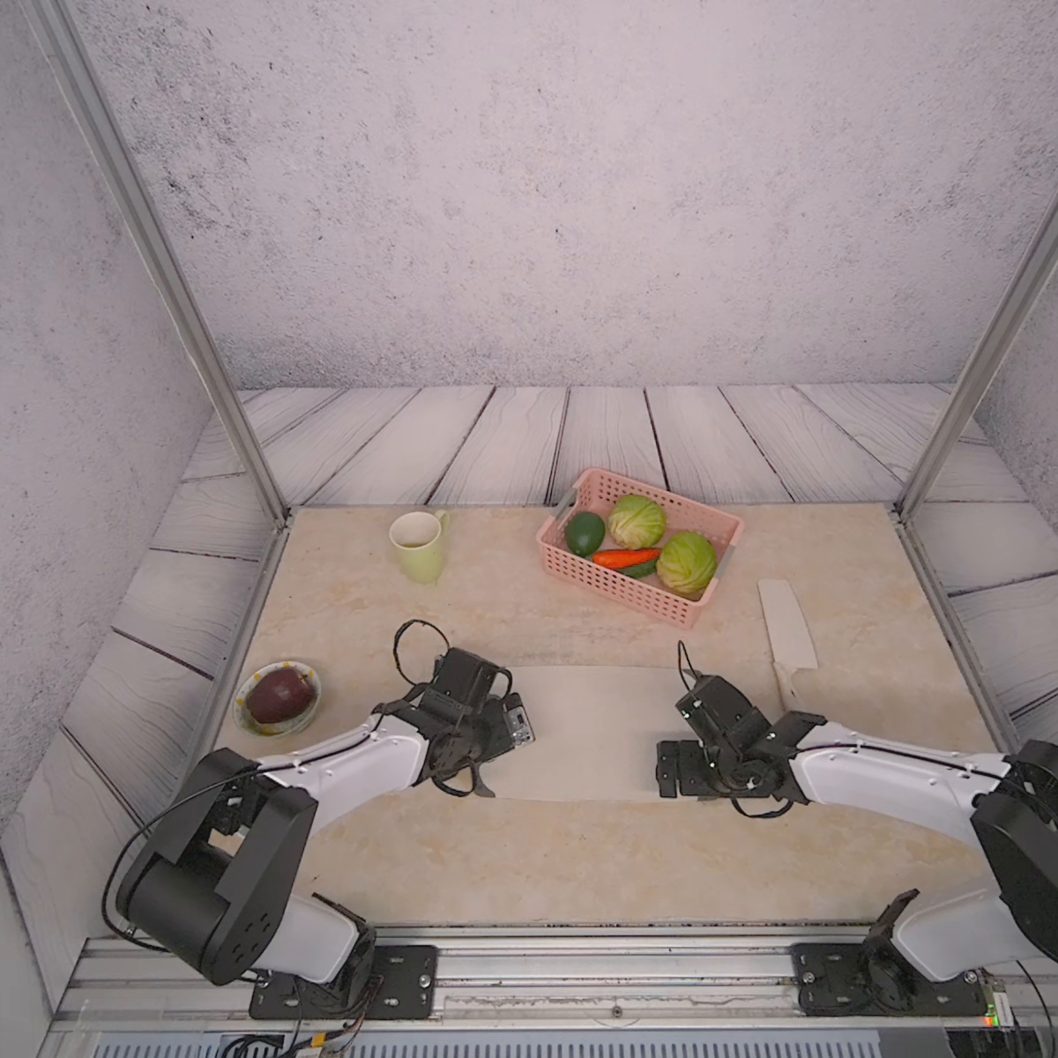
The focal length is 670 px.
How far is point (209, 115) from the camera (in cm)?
79.4
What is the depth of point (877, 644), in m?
1.042
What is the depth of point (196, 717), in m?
1.014
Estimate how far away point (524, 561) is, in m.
1.157
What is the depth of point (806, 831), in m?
0.858
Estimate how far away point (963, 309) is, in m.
0.983
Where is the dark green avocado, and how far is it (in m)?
(584, 534), 1.149 m
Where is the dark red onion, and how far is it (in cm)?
(259, 696), 91.8 cm
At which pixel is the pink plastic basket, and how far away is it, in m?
(592, 491), 1.216 m
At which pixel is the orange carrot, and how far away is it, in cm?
(611, 560), 111.6 cm
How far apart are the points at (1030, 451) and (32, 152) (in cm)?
129.3
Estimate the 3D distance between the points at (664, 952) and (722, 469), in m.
0.779
